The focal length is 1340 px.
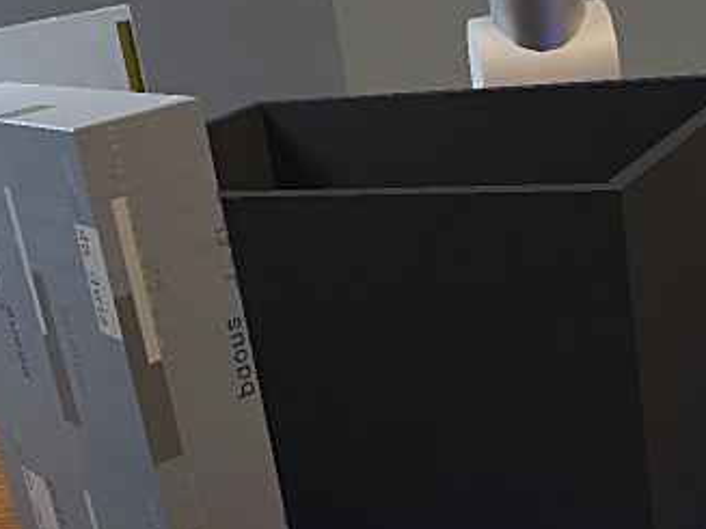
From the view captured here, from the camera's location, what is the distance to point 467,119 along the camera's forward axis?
90.7 cm

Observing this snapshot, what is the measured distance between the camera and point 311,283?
701 millimetres

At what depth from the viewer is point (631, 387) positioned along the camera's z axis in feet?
2.05

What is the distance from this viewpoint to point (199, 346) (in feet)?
1.84

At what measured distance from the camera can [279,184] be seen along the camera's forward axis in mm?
1005

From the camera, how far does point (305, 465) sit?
0.74 m

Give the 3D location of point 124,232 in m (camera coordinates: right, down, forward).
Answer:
(-0.090, -0.012, 0.536)

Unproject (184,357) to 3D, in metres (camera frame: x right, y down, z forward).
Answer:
(-0.070, 0.039, 0.559)

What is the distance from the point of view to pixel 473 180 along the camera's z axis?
0.92 meters

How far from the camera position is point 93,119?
533mm
